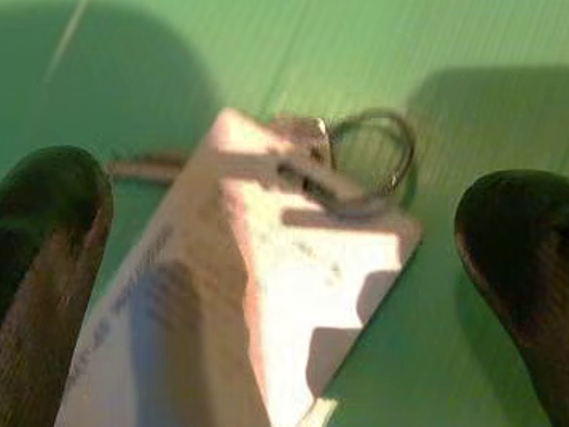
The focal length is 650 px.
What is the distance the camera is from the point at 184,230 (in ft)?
0.403

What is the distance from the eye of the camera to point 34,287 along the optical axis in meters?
0.069

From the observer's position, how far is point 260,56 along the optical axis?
0.440ft

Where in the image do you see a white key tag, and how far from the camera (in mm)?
(227, 311), 117 mm

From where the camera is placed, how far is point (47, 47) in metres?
0.148

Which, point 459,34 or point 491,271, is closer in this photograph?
point 491,271

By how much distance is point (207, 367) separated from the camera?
0.116 m

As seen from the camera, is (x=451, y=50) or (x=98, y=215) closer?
(x=98, y=215)

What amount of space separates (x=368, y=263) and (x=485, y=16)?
0.055 meters

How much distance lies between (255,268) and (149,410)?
3.2 centimetres

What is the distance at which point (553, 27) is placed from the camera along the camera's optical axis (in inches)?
4.88

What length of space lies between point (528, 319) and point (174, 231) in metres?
0.065

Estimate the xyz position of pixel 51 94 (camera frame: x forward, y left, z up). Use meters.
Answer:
(0.145, 0.054, 0.027)

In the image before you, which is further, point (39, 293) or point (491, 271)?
point (491, 271)

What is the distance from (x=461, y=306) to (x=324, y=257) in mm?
25

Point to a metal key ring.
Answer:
(367, 161)

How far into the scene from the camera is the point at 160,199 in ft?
0.420

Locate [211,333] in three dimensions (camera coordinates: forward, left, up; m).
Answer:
(0.117, 0.013, -0.021)

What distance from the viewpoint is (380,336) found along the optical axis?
0.380 feet
